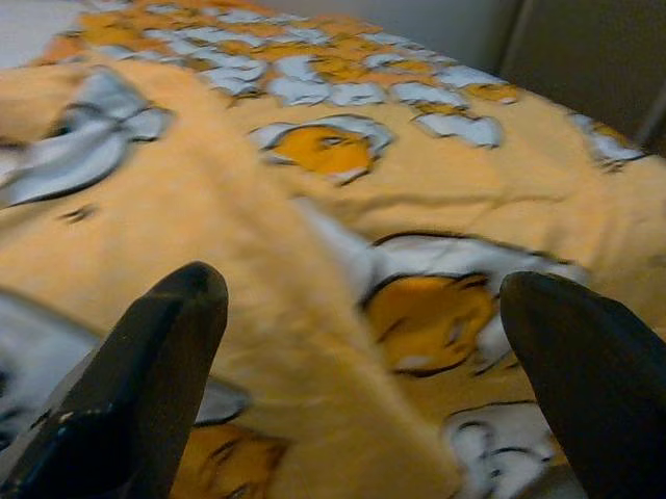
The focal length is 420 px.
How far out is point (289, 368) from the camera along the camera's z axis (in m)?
0.34

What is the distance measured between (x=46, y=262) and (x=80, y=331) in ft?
0.19

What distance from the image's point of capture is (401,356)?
377 millimetres

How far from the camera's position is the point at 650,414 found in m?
0.06

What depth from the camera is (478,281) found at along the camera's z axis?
0.39m

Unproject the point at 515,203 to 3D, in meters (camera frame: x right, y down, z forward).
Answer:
(0.203, -0.048, 0.462)

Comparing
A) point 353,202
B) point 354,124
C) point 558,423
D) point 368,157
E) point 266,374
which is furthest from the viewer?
point 354,124

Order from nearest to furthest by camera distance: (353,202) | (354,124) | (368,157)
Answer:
(353,202) < (368,157) < (354,124)

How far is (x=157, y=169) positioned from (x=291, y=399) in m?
0.22

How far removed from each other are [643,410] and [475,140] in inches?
21.73

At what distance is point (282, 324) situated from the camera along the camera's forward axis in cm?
32.8

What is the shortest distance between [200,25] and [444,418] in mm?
1033

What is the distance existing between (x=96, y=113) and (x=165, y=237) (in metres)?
0.14

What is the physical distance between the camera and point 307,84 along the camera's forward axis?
2.305 ft

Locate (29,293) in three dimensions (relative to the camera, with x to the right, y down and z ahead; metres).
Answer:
(-0.205, 0.032, 0.289)

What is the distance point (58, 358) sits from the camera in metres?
0.29

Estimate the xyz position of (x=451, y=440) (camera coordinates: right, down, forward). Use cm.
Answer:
(12.8, 20.6, 45.0)

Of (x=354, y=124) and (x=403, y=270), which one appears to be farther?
(x=354, y=124)

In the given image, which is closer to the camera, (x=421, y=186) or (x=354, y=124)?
(x=421, y=186)

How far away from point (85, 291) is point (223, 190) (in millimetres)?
124

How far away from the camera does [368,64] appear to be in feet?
2.76

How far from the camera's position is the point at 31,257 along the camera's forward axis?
0.30 metres

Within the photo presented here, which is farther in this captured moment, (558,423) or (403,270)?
(403,270)
